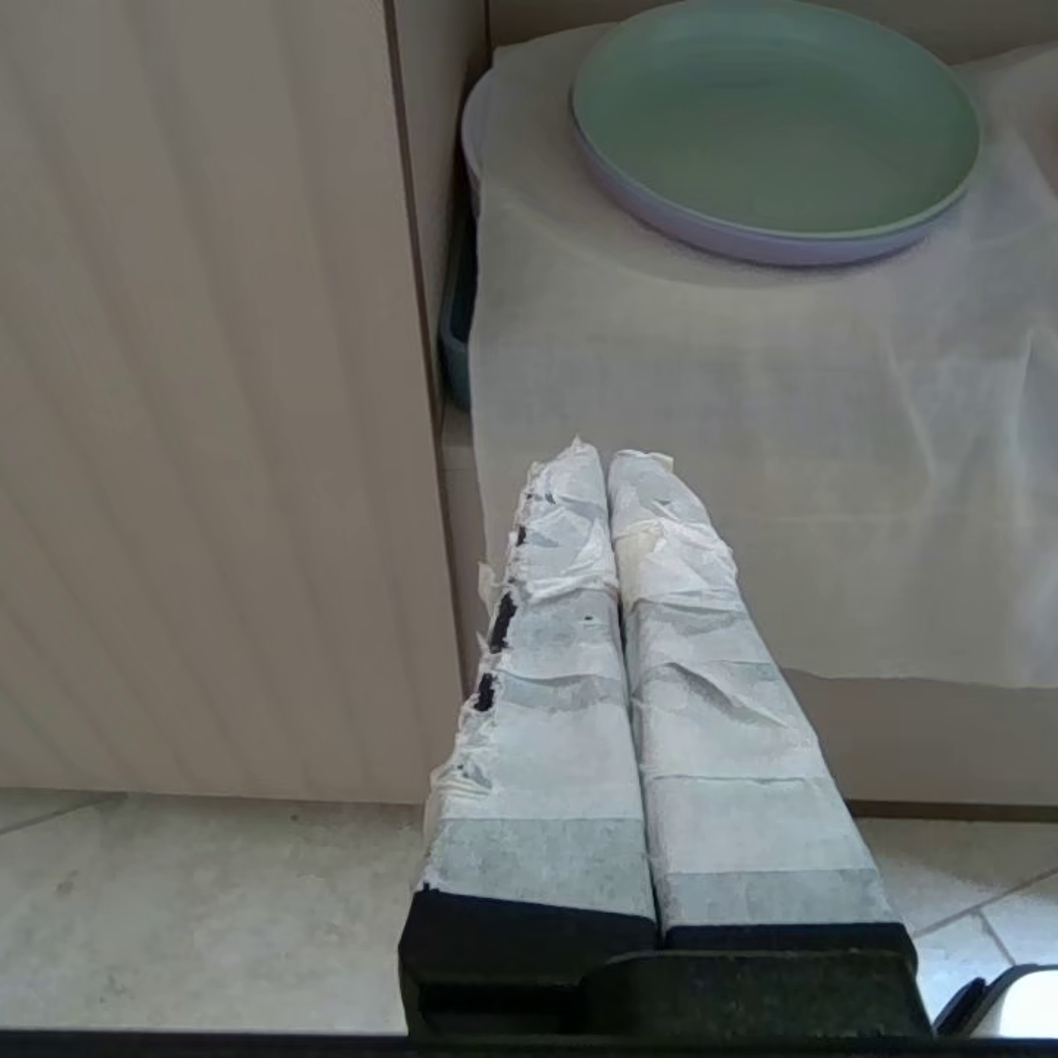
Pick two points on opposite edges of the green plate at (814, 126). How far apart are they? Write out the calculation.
Physical size ≈ 19.8 cm
Edges: (580, 70), (973, 164)
Size in pixels = √((973 − 580)² + (164 − 70)²) = 404 px
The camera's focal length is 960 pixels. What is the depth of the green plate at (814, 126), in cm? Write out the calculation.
Depth = focal length × physical size ÷ size in pixels = 960 × 19.8 ÷ 404 = 47.0 cm
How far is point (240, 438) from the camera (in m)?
0.42
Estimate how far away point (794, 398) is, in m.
0.42
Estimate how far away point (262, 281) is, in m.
0.35
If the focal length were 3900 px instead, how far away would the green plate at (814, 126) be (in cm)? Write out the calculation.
Depth = focal length × physical size ÷ size in pixels = 3900 × 19.8 ÷ 404 = 191.1 cm
